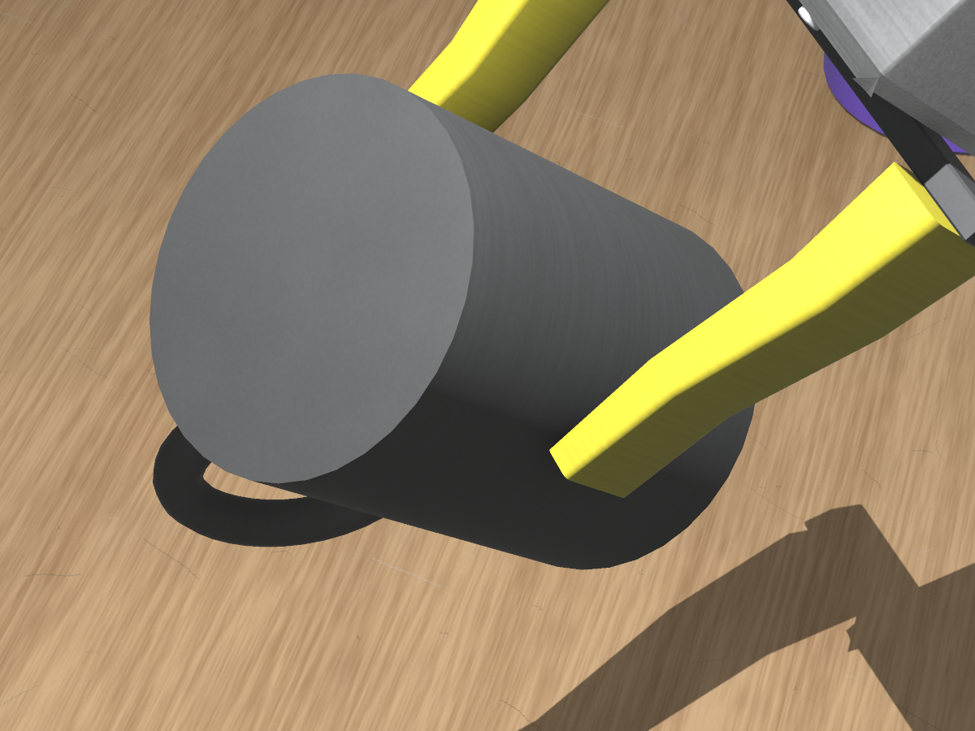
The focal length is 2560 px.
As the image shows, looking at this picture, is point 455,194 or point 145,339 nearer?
point 455,194

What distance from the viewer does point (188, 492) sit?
504 millimetres

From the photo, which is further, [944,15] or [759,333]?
[759,333]

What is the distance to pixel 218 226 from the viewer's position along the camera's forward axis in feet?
1.56

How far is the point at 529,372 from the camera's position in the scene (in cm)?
45.3

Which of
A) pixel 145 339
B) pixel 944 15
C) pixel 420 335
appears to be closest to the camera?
pixel 944 15

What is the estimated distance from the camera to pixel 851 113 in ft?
3.39

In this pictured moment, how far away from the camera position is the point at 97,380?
92.9 centimetres

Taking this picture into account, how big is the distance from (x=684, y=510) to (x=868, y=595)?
0.36m

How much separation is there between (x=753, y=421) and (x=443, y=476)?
0.47 metres

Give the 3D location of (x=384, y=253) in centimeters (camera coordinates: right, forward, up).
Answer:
(-1.8, 44.9, 2.0)

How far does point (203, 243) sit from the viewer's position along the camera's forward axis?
476 millimetres

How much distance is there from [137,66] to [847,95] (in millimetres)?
293

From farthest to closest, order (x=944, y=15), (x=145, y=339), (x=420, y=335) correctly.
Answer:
(x=145, y=339), (x=420, y=335), (x=944, y=15)

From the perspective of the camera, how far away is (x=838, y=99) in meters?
1.04

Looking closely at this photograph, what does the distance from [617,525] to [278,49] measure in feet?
1.99

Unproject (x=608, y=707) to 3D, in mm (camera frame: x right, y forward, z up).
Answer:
(39, 820, -109)

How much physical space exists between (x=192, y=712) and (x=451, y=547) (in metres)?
0.11

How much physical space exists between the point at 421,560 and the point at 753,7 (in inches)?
13.57

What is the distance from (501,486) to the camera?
18.48 inches

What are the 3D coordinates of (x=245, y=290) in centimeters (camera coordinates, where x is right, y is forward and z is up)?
(-4.4, 46.7, 1.4)

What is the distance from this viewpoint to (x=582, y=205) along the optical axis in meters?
0.48
